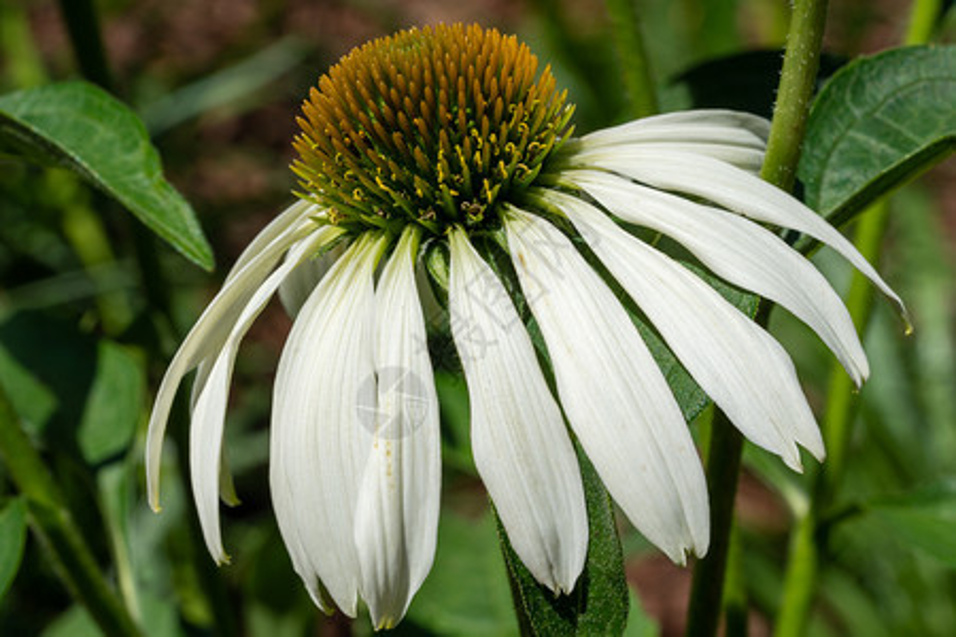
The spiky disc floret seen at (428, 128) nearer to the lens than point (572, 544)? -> Nope.
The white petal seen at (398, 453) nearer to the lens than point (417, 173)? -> Yep.
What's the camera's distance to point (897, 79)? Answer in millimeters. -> 218 mm.
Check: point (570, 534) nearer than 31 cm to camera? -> Yep.
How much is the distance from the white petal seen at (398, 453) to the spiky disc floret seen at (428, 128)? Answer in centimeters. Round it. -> 5 cm.
